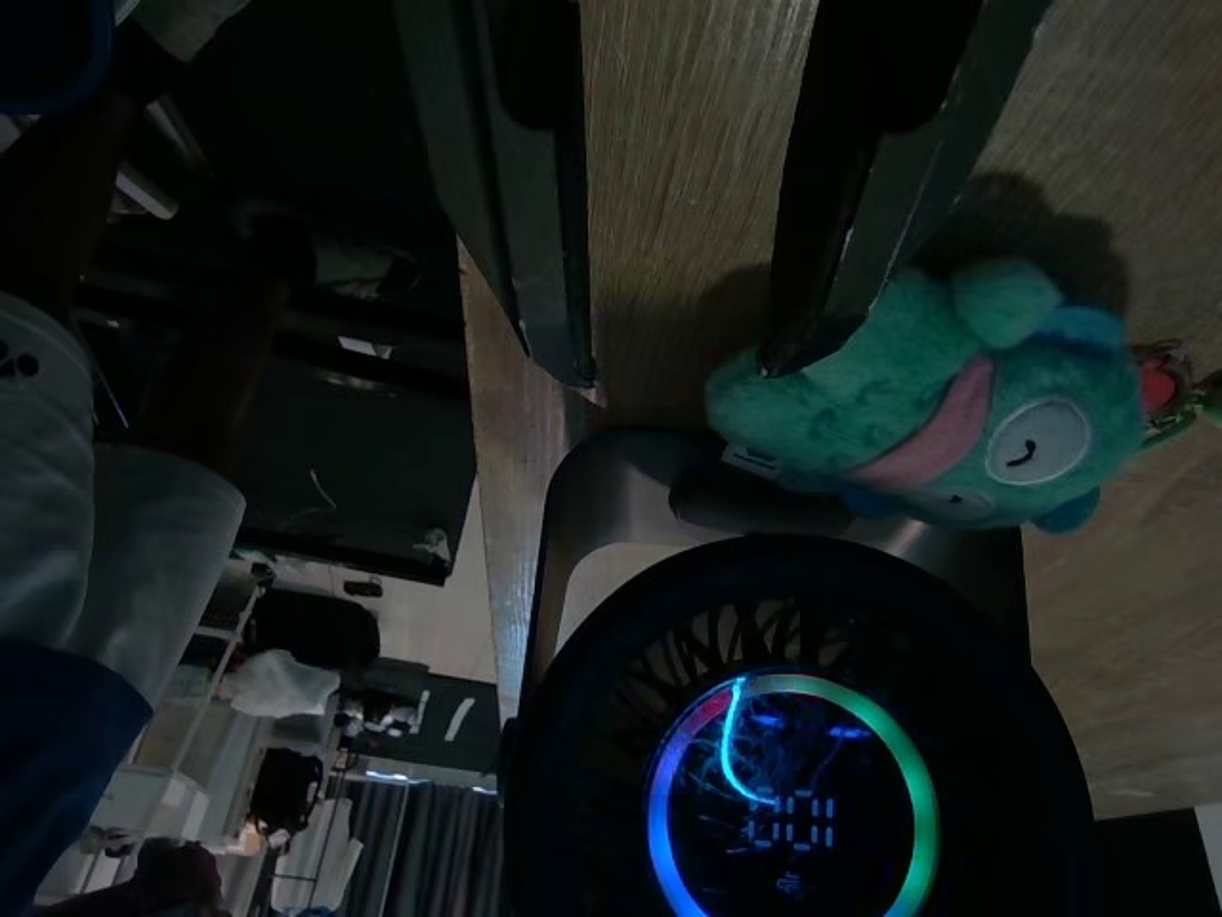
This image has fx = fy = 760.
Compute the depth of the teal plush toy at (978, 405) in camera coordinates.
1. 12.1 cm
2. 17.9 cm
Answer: 2
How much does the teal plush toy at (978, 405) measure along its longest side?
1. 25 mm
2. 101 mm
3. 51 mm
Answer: 2
